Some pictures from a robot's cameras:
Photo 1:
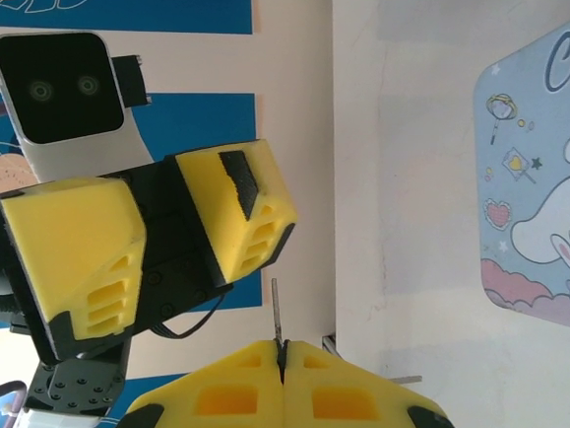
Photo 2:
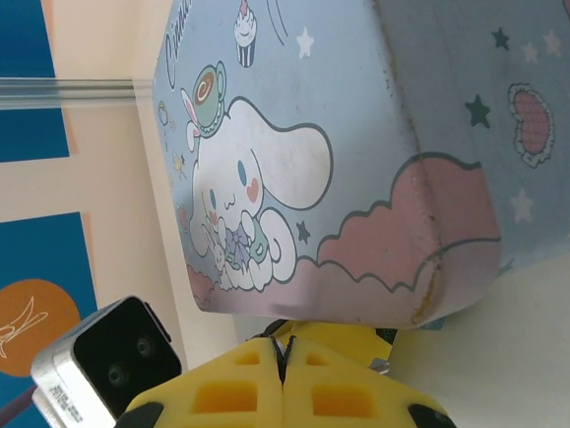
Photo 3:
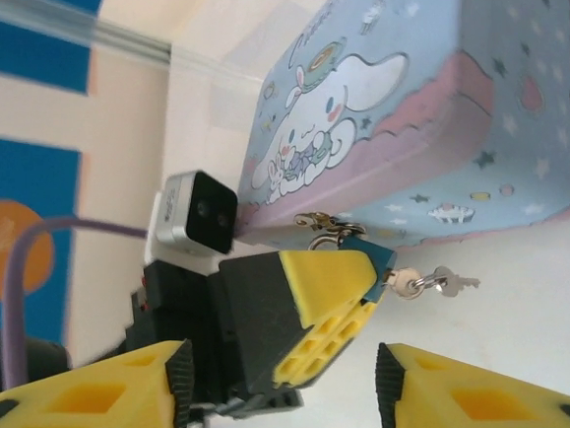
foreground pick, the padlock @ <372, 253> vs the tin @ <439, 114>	the tin
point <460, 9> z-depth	5 inches
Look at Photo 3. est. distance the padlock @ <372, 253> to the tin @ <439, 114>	3 inches
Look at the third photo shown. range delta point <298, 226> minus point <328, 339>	1 inch
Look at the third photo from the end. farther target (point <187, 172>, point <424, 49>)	point <424, 49>
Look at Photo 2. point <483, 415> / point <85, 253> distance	28 inches
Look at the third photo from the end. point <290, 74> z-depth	29 inches
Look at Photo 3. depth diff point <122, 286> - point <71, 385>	26 inches
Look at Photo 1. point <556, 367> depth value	10 inches
